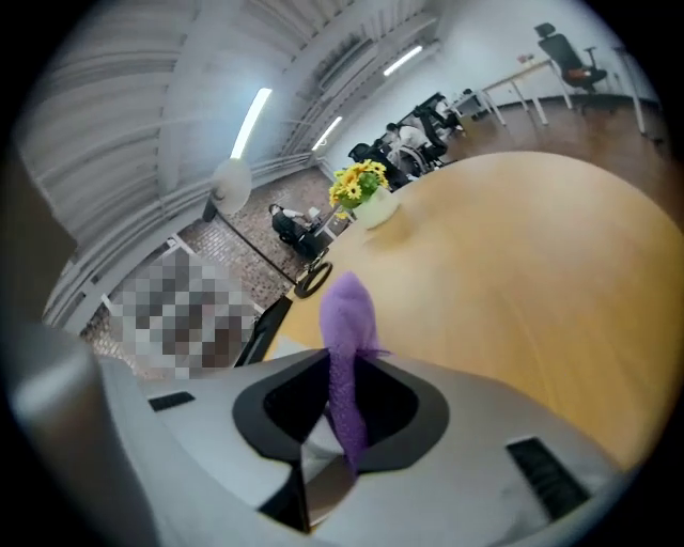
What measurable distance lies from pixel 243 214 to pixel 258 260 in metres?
1.059

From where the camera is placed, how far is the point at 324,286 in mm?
436

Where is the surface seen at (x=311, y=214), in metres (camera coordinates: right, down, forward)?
(-0.647, -1.196, 3.325)

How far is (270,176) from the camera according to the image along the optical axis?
3.726 metres

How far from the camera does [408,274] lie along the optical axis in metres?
0.213

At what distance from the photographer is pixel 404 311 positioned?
0.175 meters

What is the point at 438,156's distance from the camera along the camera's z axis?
188.9 centimetres

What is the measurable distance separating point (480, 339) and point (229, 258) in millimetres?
2939

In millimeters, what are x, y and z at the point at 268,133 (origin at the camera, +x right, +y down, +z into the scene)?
(-1550, -2914, 2638)

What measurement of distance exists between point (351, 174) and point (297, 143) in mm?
4886

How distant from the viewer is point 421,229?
0.261 m

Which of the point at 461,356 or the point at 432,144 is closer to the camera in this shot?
the point at 461,356

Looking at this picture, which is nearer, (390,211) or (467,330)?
(467,330)

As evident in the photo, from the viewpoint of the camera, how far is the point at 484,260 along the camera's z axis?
0.433 ft

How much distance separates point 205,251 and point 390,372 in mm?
2947

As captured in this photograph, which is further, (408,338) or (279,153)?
(279,153)

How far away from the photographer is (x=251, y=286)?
2.372 m
